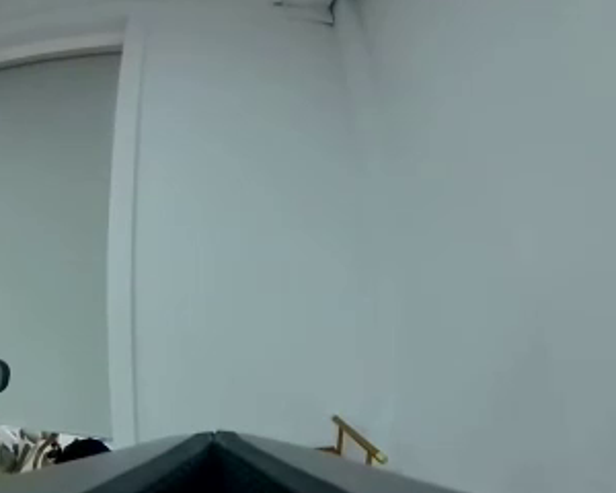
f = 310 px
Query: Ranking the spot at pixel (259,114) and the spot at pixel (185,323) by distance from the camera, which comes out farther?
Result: The spot at pixel (259,114)
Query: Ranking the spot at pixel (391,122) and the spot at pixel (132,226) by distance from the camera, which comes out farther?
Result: The spot at pixel (391,122)
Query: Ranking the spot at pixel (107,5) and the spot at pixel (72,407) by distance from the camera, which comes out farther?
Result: The spot at pixel (107,5)
